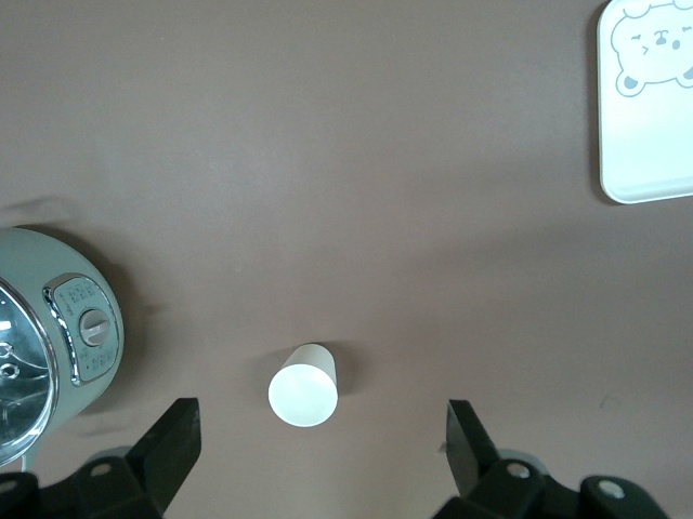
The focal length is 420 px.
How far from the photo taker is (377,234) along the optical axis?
50.5 centimetres

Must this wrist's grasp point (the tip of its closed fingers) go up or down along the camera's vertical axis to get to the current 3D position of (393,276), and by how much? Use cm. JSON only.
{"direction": "up", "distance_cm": 4.7}

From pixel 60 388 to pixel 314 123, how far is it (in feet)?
1.274

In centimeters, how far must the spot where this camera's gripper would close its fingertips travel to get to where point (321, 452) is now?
45.3

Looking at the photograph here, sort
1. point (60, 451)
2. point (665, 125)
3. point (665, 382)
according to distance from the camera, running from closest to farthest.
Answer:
point (665, 125) < point (665, 382) < point (60, 451)

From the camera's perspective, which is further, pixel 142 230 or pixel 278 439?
pixel 278 439

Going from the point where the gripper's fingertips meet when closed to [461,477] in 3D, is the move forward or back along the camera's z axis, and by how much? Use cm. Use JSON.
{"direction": "back", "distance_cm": 3.6}

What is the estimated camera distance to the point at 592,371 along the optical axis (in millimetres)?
530

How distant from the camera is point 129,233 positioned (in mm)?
517

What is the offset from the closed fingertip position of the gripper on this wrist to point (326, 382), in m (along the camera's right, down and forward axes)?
(-0.015, 0.066, 0.289)

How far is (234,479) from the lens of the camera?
1.926 feet

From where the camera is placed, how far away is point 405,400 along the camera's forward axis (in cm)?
54.9

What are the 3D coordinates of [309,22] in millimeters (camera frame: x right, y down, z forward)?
(-45, -266, 458)

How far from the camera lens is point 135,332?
0.545 metres

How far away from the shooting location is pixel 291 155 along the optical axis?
1.604 ft

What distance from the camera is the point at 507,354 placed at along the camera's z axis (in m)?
0.529

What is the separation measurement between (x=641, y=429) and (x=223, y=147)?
63.9 cm

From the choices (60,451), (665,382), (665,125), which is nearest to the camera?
(665,125)

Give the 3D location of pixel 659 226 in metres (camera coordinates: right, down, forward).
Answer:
(0.364, -0.044, 0.488)

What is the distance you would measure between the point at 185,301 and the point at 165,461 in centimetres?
43.7

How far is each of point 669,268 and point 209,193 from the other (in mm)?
559

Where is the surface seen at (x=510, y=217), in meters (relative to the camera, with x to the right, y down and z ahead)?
(0.189, -0.055, 0.494)

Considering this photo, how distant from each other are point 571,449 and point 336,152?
49.2 cm

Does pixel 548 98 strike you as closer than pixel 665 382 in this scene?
Yes

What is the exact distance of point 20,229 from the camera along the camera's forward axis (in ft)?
1.595

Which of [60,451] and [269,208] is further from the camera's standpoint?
[60,451]

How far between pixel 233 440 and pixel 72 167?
1.335 ft
